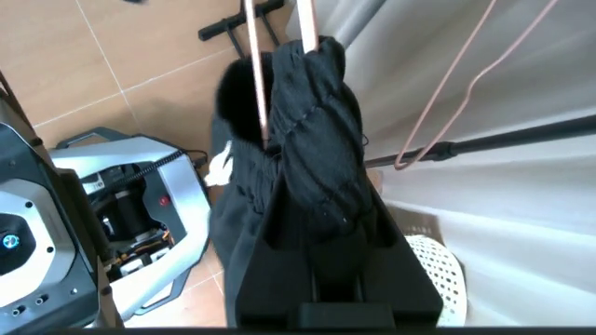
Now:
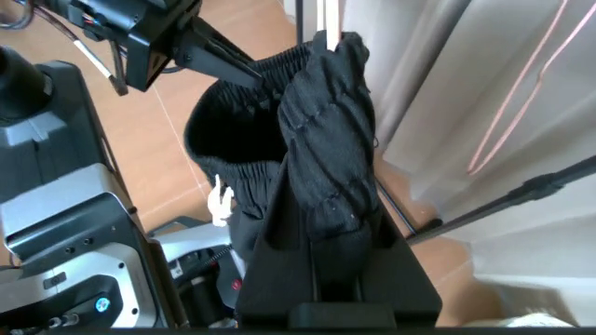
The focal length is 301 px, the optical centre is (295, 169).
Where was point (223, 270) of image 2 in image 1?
[149, 186]
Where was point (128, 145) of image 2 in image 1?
[23, 29]
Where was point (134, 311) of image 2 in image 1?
[49, 249]
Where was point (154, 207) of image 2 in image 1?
[65, 111]
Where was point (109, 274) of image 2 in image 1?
[14, 213]
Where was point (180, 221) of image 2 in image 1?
[99, 133]
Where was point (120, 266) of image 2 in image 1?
[27, 205]
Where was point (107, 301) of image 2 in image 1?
[16, 239]
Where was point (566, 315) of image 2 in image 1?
[437, 235]
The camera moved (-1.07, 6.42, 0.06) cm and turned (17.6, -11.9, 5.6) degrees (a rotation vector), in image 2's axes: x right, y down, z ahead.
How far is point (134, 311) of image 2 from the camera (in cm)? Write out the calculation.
In image 1: (49, 249)
Lens distortion: small
Without the rotation = (49, 249) rotated by (-17.6, 11.9, -5.6) degrees = (127, 363)
Shift in y = 363 - 311 = 52 px
Pixels from centre = 363 - 169 = 194 px
Depth = (focal length × move down - pixels from centre × move ahead) / shift = (301 × 6.42 - 194 × 0.06) / 52 = (1932.42 - 11.64) / 52 = 1920.78 / 52 = 36.9 cm
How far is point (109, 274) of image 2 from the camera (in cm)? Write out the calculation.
In image 1: (14, 213)
Lens distortion: small
Without the rotation = (14, 213) rotated by (-17.6, 11.9, -5.6) degrees = (102, 324)
Shift in y = 324 - 274 = 50 px
Pixels from centre = 324 - 169 = 155 px
Depth = (focal length × move down - pixels from centre × move ahead) / shift = (301 × 6.42 - 155 × 0.06) / 50 = (1932.42 - 9.3) / 50 = 1923.12 / 50 = 38.5 cm
